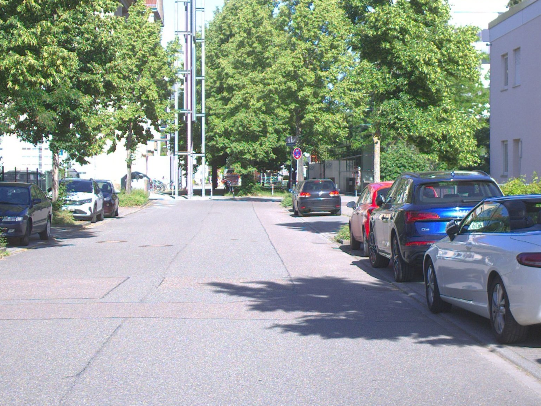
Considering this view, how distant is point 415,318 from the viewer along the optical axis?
13.9 m

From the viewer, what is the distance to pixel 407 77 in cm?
2915

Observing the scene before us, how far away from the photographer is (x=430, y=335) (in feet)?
40.7

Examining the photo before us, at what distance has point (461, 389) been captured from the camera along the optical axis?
903cm

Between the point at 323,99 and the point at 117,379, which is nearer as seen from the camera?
the point at 117,379

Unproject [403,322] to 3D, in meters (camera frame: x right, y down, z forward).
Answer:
(1.48, 1.33, 13.39)

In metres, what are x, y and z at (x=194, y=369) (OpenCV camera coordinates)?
(-0.63, 1.37, 9.91)

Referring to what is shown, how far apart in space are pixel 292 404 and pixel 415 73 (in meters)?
21.8

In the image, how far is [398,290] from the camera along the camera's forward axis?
58.3ft

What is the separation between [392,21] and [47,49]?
30.4 ft

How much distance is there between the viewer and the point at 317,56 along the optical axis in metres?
65.3

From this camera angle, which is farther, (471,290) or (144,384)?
(471,290)

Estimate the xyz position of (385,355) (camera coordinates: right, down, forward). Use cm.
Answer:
(105, 138, 1090)

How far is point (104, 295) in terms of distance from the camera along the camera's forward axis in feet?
53.0

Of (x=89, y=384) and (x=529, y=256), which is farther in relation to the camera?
(x=529, y=256)

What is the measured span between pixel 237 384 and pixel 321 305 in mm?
6091

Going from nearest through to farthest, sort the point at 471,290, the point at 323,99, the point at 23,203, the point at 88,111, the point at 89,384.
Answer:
1. the point at 89,384
2. the point at 471,290
3. the point at 23,203
4. the point at 88,111
5. the point at 323,99

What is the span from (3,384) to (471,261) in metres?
5.36

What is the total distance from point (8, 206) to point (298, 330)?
652 inches

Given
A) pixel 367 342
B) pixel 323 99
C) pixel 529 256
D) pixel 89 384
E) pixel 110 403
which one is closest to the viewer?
pixel 110 403

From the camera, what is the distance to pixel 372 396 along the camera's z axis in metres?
8.92

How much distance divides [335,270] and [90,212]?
21110 mm

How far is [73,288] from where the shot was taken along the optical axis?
17.2 m
